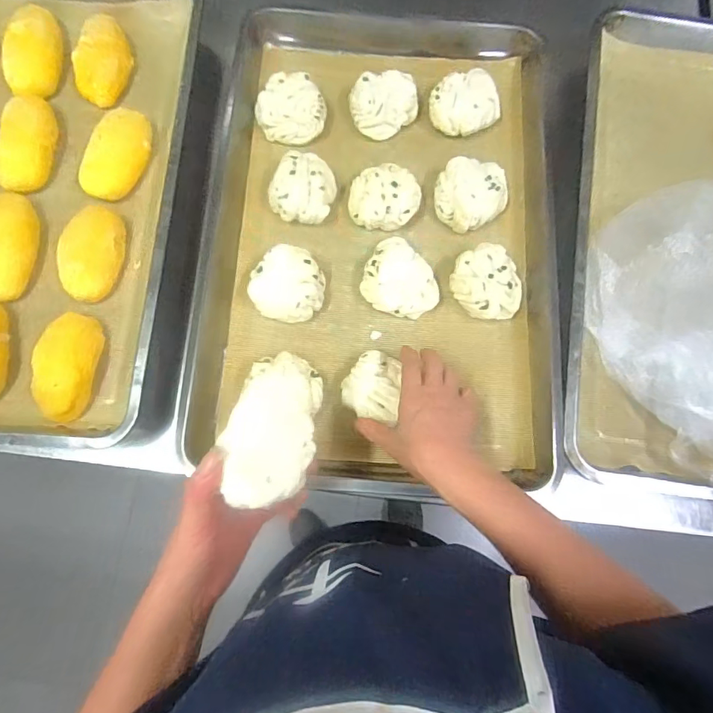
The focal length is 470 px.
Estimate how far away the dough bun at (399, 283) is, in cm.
54.2
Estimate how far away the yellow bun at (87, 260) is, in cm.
54.2
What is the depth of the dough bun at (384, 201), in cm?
56.8
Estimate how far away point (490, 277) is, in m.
0.515
